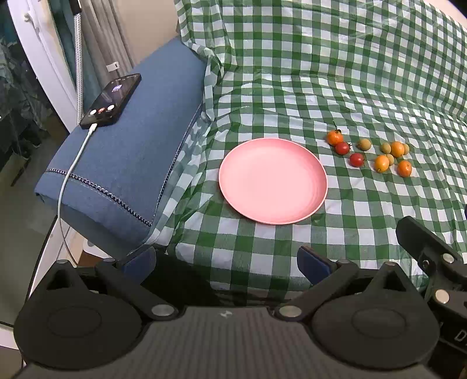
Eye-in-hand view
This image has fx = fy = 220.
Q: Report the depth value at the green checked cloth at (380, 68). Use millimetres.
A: 503mm
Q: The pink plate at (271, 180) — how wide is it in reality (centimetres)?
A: 19.6cm
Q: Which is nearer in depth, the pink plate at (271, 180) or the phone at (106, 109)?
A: the phone
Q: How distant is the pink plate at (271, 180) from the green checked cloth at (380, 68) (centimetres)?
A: 60.1cm
